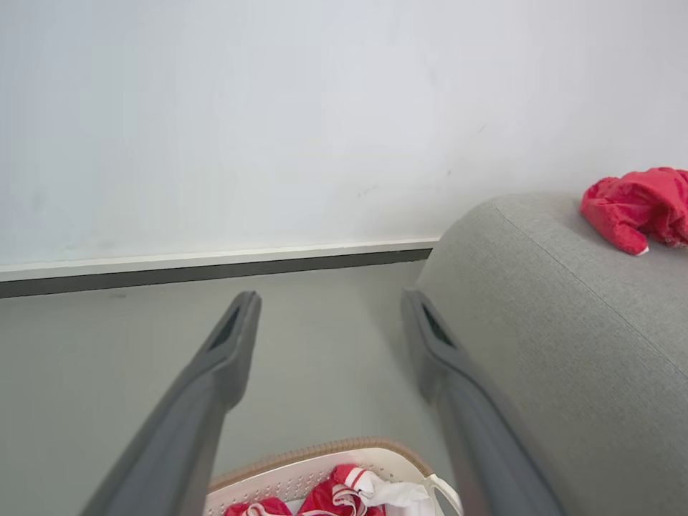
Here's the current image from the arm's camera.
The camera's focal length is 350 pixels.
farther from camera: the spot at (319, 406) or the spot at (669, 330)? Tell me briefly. My answer is the spot at (319, 406).
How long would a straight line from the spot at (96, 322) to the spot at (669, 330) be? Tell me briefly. They're about 80.5 cm apart.
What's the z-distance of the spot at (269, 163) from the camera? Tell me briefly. I'd say 61.0 cm.
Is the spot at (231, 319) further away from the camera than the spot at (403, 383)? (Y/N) N
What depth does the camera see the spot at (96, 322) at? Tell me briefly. The camera is 57.5 cm from the spot at (96, 322).
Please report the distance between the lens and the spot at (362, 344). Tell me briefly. 68.7 cm.
